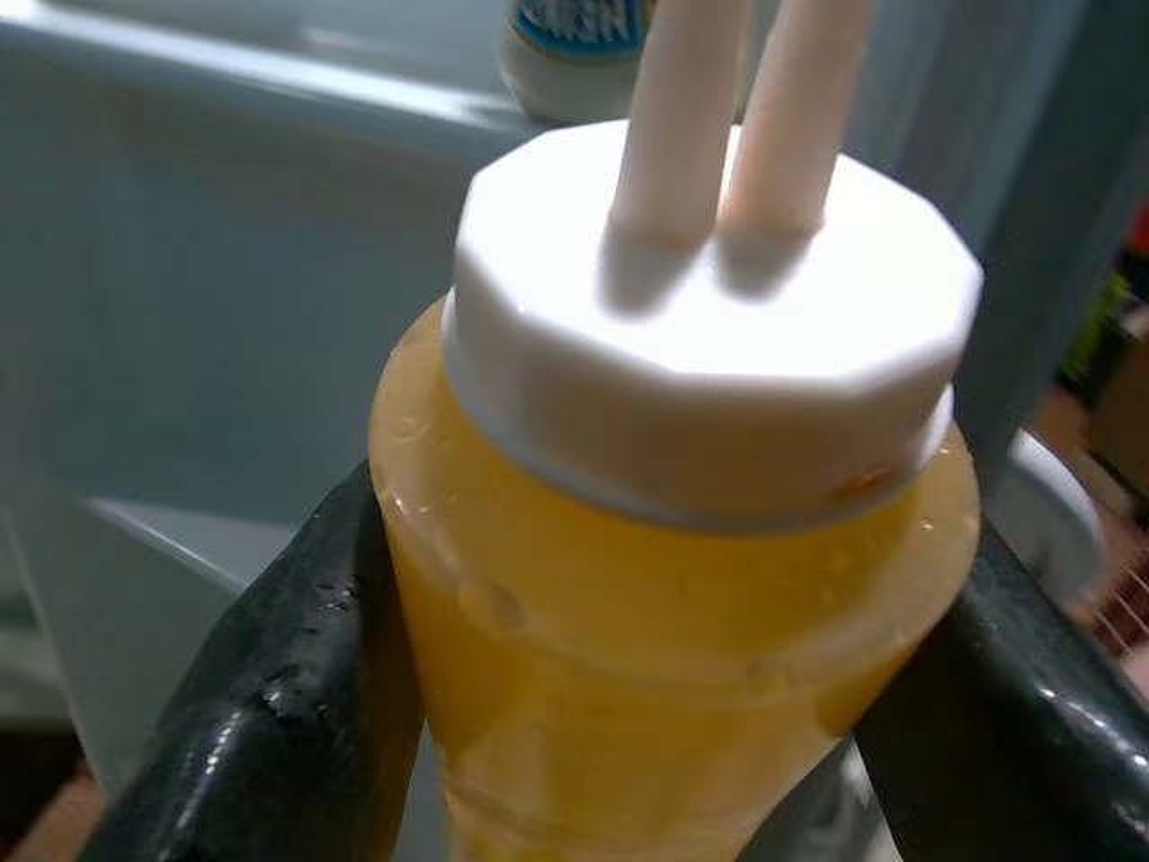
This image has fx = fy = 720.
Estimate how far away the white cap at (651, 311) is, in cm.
5.7
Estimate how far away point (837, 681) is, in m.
0.057
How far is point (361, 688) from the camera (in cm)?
6.1
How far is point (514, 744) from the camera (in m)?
0.066
